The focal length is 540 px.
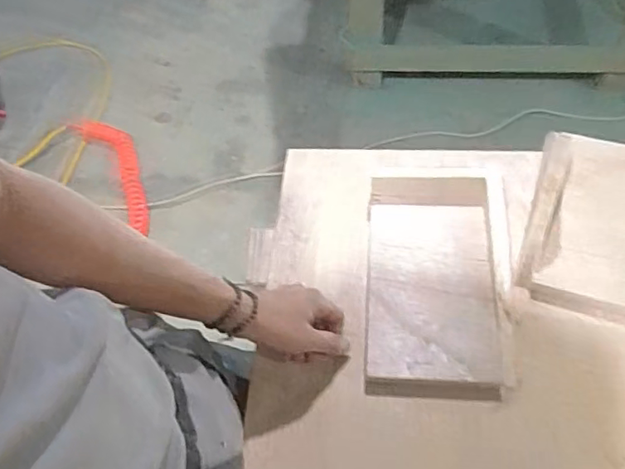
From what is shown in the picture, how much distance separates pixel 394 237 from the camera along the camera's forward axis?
67.4 cm

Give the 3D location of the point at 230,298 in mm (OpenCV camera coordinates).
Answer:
(-77, 60, 508)

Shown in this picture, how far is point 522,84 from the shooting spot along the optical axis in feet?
6.867

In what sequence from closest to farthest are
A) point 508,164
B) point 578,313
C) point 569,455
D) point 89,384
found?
point 89,384 < point 569,455 < point 578,313 < point 508,164

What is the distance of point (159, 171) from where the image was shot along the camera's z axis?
2.175 metres

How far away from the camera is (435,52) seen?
214.9 centimetres

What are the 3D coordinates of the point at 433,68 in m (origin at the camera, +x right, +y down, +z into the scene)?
(0.491, -0.676, 2.183)

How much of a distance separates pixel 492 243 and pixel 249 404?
34.0cm

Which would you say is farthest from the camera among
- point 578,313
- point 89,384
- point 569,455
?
point 578,313

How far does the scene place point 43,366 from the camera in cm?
28.2

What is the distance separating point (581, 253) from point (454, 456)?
28.5 cm

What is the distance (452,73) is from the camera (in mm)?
2167

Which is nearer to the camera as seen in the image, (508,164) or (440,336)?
(440,336)

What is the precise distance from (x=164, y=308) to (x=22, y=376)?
23.2 cm

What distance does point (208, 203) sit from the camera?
2.040m

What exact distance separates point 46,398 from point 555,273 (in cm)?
55.0

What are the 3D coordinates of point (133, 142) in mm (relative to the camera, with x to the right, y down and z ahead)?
(-752, -390, 2277)

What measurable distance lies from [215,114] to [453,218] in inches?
74.58

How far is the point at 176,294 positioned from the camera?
19.10 inches

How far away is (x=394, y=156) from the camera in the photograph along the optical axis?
77.4cm

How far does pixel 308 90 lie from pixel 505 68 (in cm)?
82.3

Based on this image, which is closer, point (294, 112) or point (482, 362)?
point (482, 362)

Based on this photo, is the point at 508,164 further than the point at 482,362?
Yes
